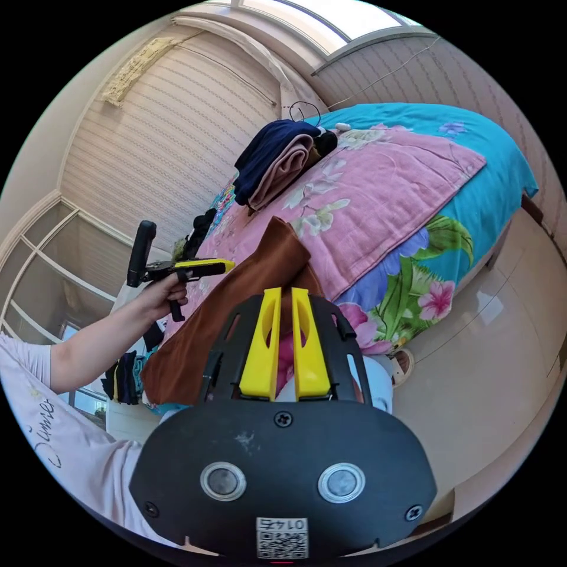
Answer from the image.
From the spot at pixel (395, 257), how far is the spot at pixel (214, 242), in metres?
0.906
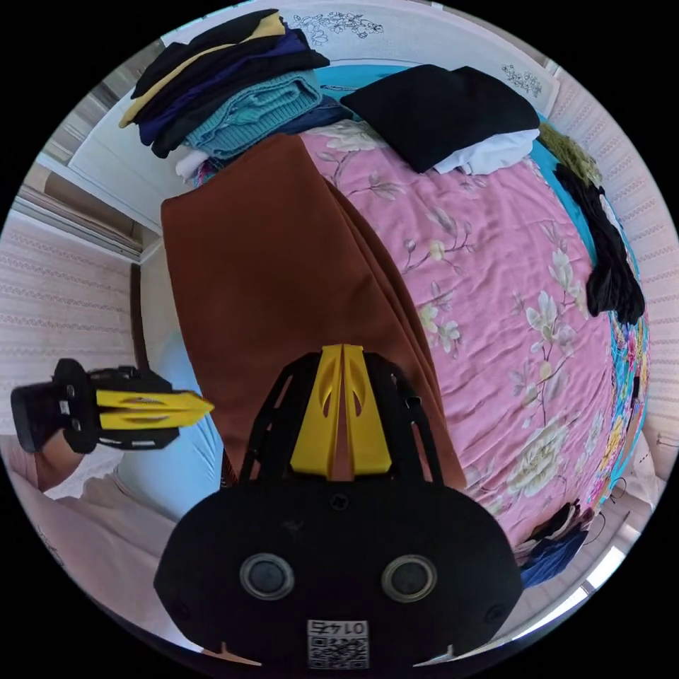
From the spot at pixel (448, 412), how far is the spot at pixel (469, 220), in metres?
0.346
